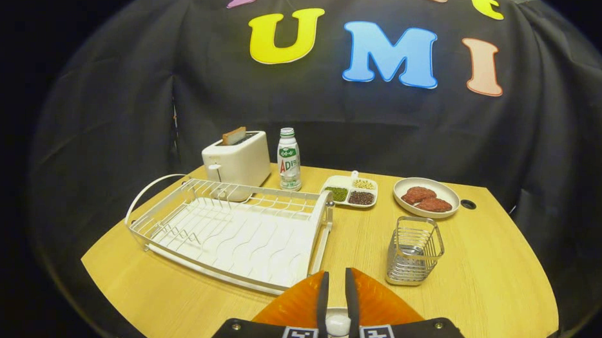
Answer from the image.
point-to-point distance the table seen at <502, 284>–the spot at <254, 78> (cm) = 102.6
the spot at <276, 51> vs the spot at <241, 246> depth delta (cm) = 31.5
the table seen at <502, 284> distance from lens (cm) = 19.3
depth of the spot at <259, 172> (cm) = 61.0
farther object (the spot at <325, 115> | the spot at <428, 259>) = spot at <325, 115>
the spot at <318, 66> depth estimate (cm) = 68.0
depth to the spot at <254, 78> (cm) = 75.2
